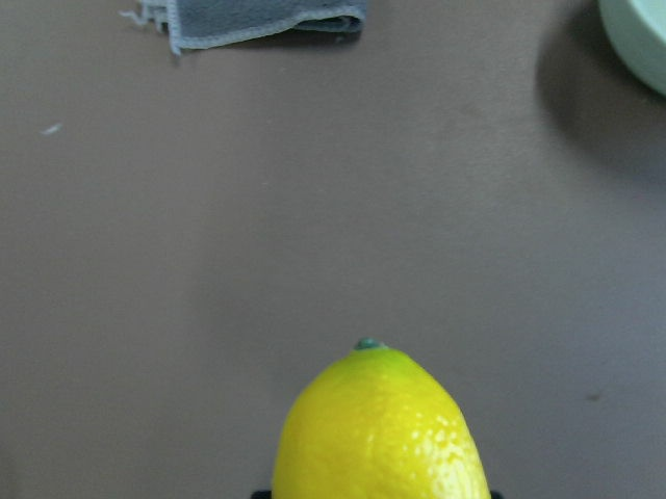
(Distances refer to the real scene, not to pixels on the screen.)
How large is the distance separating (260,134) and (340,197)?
0.184 ft

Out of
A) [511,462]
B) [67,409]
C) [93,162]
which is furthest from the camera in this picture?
[93,162]

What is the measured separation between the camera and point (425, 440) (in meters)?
0.115

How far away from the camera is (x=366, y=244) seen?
24.1cm

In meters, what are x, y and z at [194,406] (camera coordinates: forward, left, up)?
(0.231, 0.067, -0.076)

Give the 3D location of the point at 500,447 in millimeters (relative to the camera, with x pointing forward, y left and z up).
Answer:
(216, -74, -90)

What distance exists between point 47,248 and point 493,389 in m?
0.237

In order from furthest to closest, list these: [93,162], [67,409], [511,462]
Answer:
[93,162], [67,409], [511,462]

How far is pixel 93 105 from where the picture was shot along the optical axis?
0.887 feet

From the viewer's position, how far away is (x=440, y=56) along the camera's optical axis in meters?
0.259

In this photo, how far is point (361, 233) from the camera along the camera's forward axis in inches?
9.54

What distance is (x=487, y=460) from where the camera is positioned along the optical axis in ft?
0.707

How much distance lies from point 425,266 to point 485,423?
0.077 m

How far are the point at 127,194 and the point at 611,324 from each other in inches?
9.84

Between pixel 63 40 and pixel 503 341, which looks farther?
pixel 63 40

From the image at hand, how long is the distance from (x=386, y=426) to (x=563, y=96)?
0.209 m

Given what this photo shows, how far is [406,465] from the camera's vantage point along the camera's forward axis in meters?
0.110

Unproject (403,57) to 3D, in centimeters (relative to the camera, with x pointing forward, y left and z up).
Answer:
(26.1, -3.7, 10.3)

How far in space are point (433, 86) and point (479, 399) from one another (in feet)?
0.525

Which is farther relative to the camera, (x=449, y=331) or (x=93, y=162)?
(x=93, y=162)

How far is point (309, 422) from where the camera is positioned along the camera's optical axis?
12.6 centimetres

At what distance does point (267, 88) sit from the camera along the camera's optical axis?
26.4cm

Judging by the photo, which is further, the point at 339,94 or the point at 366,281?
the point at 339,94
